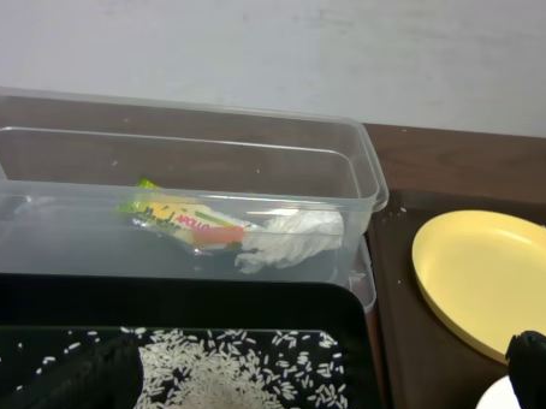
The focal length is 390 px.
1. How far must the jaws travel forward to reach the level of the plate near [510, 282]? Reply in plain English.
The plate near [510, 282] lies ahead of the gripper tips, along the gripper axis, by 22.0 centimeters.
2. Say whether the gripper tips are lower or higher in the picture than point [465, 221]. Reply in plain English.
In the picture, the gripper tips appear lower than point [465, 221].
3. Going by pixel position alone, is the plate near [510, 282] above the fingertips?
Yes.
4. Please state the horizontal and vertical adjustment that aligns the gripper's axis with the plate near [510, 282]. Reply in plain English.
The in-plane displacement from the gripper axis to the plate near [510, 282] amounts to 17.0 centimeters to the right and 13.5 centimeters down.
